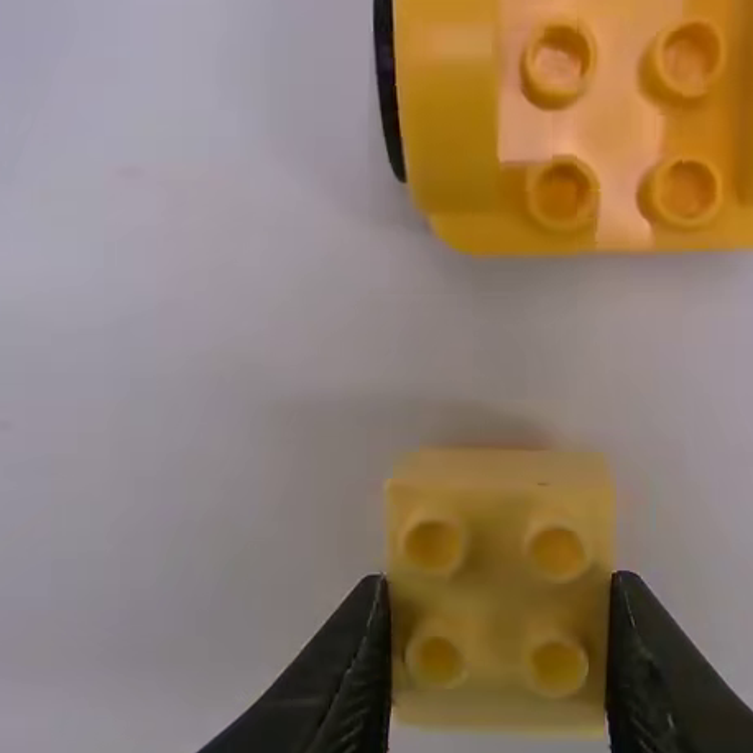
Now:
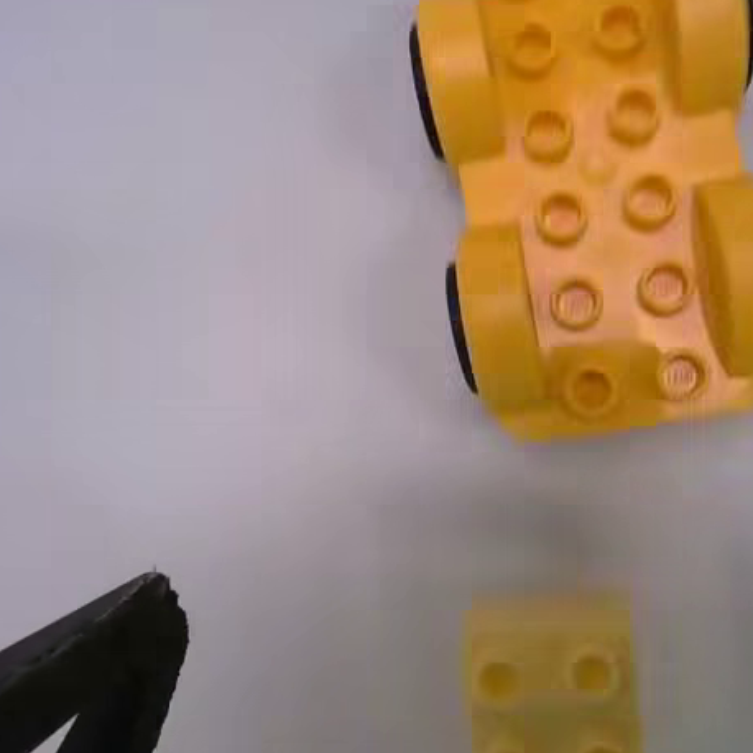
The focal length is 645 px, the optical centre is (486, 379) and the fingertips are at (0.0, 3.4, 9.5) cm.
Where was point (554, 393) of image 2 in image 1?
[510, 194]
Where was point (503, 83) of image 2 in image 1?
out of view
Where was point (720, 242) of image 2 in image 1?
out of view
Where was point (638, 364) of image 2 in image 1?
[628, 168]
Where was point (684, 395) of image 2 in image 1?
[682, 219]
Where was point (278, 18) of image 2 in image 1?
out of view
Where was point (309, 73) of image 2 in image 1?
out of view
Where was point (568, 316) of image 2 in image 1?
[544, 82]
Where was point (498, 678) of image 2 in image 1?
[434, 541]
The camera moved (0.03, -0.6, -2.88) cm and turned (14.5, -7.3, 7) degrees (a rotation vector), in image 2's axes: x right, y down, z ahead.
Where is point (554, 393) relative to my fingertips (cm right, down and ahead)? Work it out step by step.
Match in image 1: (510, 194)
Lens distortion: small
Corrected for the turn = (510, 194) rotated by (-14.5, 7.3, -7) degrees = (578, 354)
Shift in y = 354 - 393 = -39 px
Pixels from centre = 354 - 379 = -25 px
Depth = (focal length * move down - pixels from centre * move ahead) / shift = (645 * (-0.6) - (-25) * (-2.88)) / (-39) = (-387 - 72) / (-39) = -459 / (-39) = 11.8 cm
Right of the camera = (x - centre x) * depth / focal length = (554 - 486) * 11.8 / 645 = 1.2 cm
Down from the camera = (y - centre y) * depth / focal length = (393 - 379) * 11.8 / 645 = 0.3 cm
From the fingertips = (right, down, depth) - fingertips = (1.2, 0.3, 11.8) - (0.0, 3.4, 9.5) = (1.2, -3.1, 2.3) cm
If I closed now, would that point be between the fingertips? no
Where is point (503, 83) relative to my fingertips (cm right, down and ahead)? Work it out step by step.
Match in image 1: out of view, so can't triangulate
Depth by eye: about 11.8 cm
Right of the camera = (x - centre x) * depth / focal length = (503 - 486) * 11.8 / 645 = 0.3 cm
Down from the camera = (y - centre y) * depth / focal length = (83 - 379) * 11.8 / 645 = -5.4 cm
From the fingertips = (right, down, depth) - fingertips = (0.3, -5.4, 11.8) - (0.0, 3.4, 9.5) = (0.3, -8.8, 2.3) cm
If I closed now, would that point be between the fingertips? no
